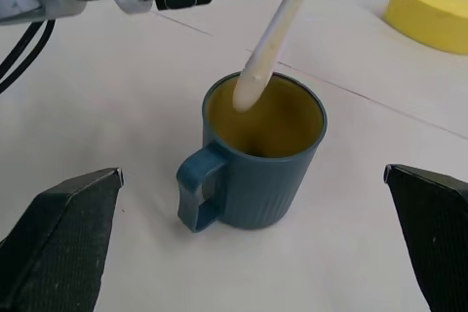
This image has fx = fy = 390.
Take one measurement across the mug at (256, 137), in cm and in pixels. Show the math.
Actual span ~ 10.7 cm
Edge pixels: (225, 222), (280, 74)
Span in pixels = sqrt((280 - 225)**2 + (222 - 74)**2) = 158 px
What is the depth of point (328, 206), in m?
0.29
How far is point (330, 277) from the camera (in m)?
0.26
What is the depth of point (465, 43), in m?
0.46
